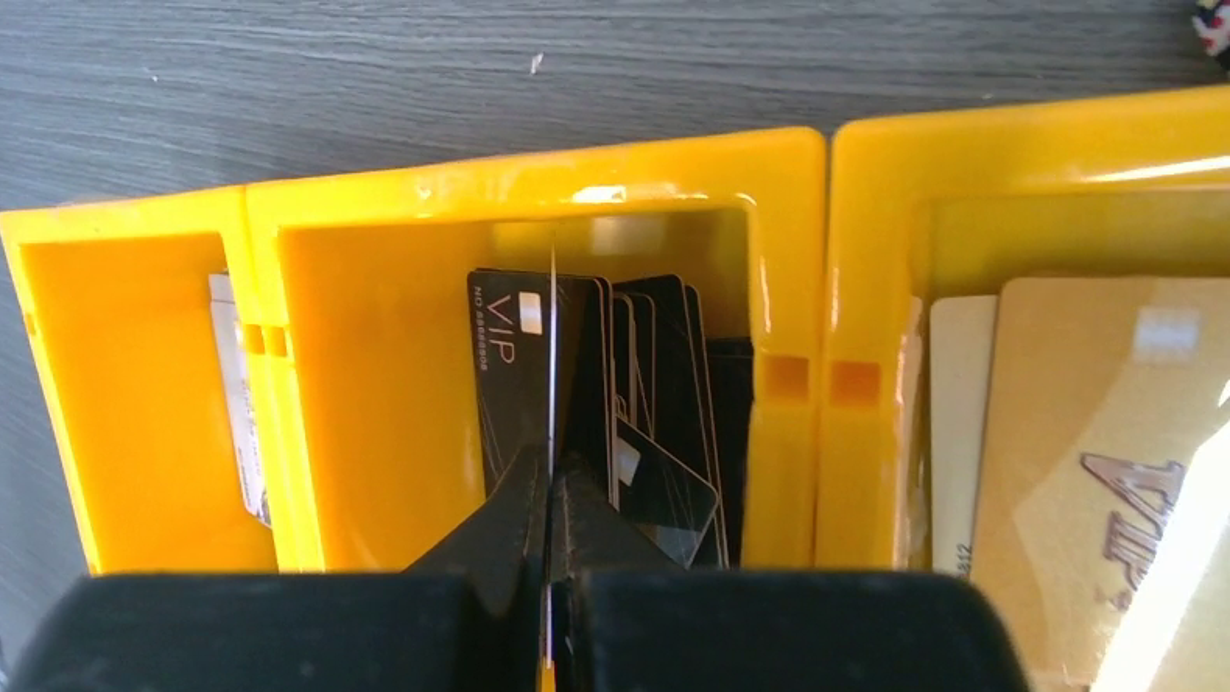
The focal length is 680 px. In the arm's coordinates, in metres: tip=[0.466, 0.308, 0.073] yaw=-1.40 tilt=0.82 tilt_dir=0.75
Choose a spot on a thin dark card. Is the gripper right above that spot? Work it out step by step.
Thin dark card: pixel (668, 497)
Spot straight below the gripper: (603, 433)
Gap right in the picture ≈ 0.018 m
Gap up in the picture ≈ -0.014 m
Picture right, in the arm's axes = (cos(yaw), sin(yaw)) = (cos(-1.40), sin(-1.40)) = (0.170, -0.985)
Picture up, in the arm's axes = (-sin(yaw), cos(yaw)) = (0.985, 0.170)
Move = gap right · picture right + gap up · picture up = 0.018 · (0.170, -0.985) + (-0.014) · (0.985, 0.170) = (-0.011, -0.020) m
New position = tip + move = (0.466, 0.308) + (-0.011, -0.020) = (0.455, 0.288) m
Distance to move = √((-0.011)² + (-0.020)²) = 0.023 m
Lined up (within 0.02 m)? 0.023 ≥ 0.02, so no
